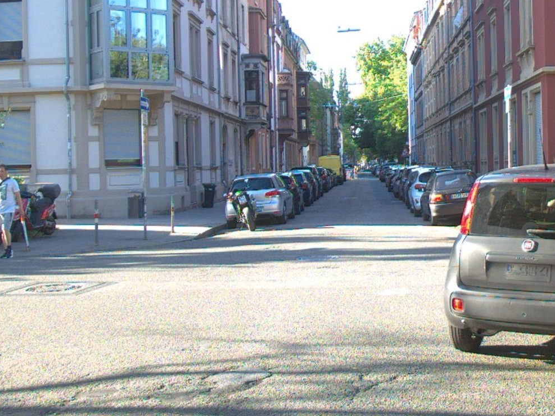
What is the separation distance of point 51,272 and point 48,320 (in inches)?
175

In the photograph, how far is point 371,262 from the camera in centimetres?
1402

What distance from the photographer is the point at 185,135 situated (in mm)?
34295

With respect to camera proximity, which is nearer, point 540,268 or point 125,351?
point 540,268

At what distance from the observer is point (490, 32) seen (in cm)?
3734

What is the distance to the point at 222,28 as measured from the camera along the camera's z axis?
43.5 meters

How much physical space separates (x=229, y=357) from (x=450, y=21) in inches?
1916

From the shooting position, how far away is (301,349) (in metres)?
7.76

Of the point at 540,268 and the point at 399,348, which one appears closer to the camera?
the point at 540,268

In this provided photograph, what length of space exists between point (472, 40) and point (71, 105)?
68.7ft

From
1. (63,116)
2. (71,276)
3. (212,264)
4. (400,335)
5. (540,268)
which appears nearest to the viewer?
(540,268)

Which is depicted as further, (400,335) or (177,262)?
(177,262)

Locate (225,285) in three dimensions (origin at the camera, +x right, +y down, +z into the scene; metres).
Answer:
(-0.65, 0.94, 11.79)

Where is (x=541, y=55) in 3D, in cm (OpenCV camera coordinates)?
(786, -433, 2629)

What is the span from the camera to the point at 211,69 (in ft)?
134

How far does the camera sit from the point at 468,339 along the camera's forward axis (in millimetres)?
7342

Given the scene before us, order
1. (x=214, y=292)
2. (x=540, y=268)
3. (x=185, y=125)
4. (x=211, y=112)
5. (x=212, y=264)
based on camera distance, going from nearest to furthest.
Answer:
(x=540, y=268)
(x=214, y=292)
(x=212, y=264)
(x=185, y=125)
(x=211, y=112)

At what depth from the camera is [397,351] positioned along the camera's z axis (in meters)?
7.65

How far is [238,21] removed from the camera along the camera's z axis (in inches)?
1939

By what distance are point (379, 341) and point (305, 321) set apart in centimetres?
121

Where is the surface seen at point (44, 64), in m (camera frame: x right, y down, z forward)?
(-7.31, -4.34, 29.59)

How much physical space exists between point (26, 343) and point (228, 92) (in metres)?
37.0

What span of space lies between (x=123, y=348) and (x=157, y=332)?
25.5 inches
